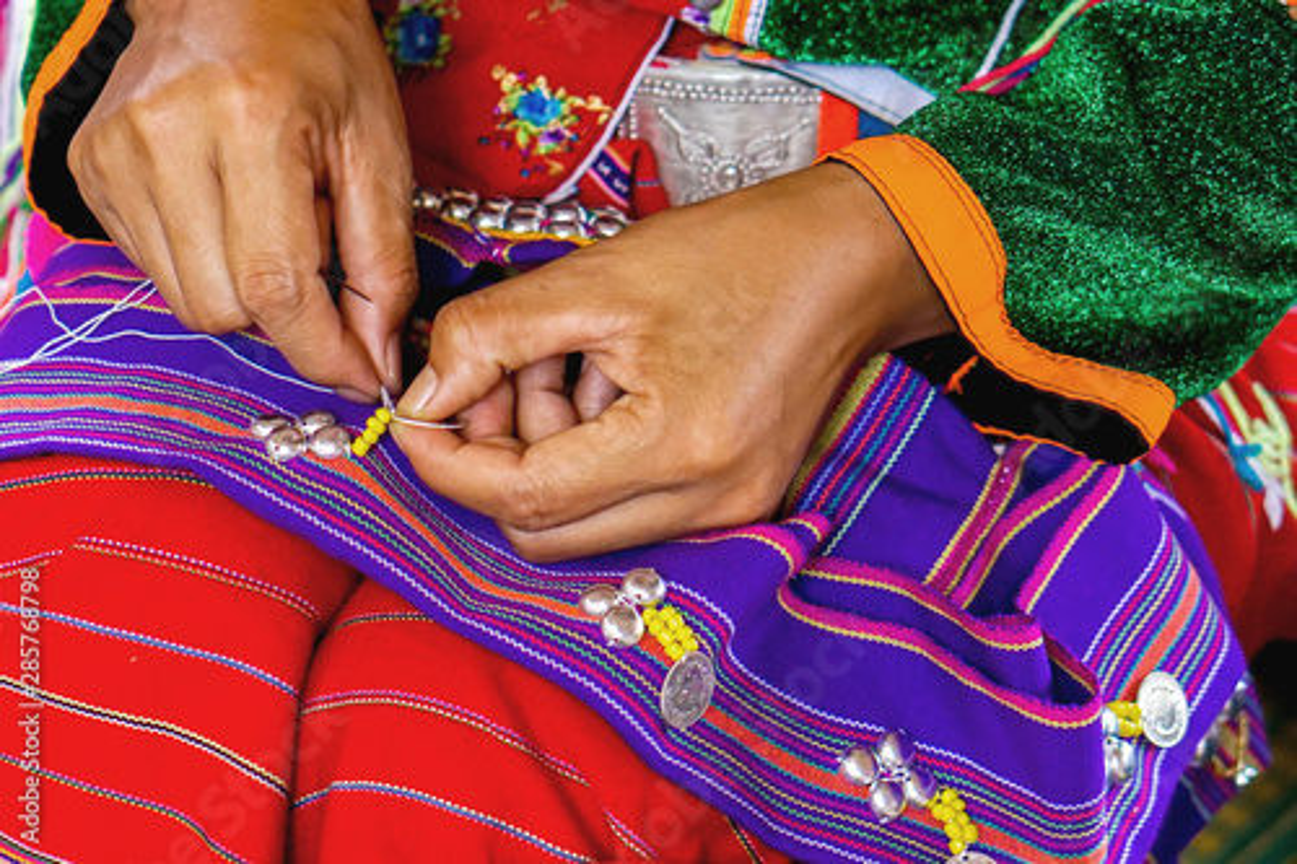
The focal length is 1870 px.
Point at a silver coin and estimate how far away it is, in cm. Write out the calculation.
Pixel: (1163, 709)
Edges: (1155, 673), (1168, 745)
Size in the image = sqrt((1168 - 1155)^2 + (745 - 673)^2) = 73 px
Physical size ≈ 1.8 cm
Distance = focal length * physical size / size in the image = 1870 * 1.8 / 73 = 46.1 cm
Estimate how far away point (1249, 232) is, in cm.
46.5
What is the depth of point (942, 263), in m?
0.457
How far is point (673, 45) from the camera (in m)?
0.522
